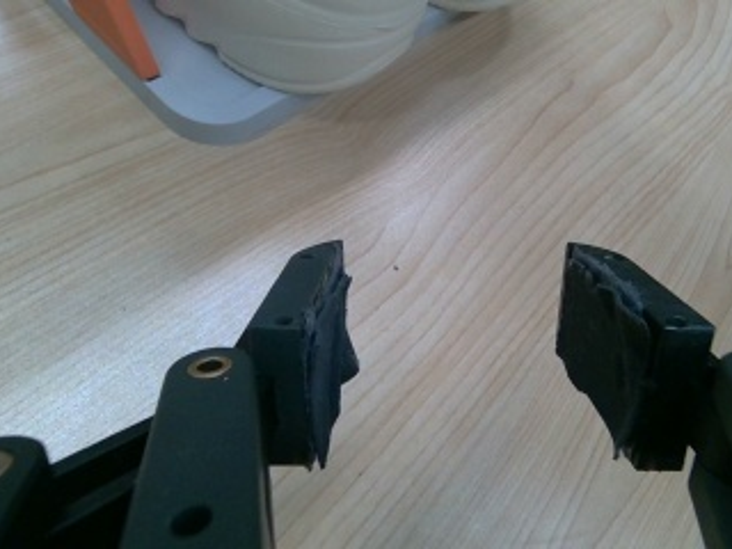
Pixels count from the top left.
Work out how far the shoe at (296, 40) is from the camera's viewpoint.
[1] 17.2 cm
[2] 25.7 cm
[1]

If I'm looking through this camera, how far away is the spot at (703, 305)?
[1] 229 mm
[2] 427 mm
[1]

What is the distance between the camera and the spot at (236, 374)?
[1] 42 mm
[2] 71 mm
[2]

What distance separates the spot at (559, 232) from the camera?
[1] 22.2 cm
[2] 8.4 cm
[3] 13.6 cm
[1]

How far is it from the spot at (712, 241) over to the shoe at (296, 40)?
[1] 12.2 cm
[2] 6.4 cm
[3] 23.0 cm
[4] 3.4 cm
[3]

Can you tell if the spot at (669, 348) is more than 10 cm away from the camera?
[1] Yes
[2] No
[2]

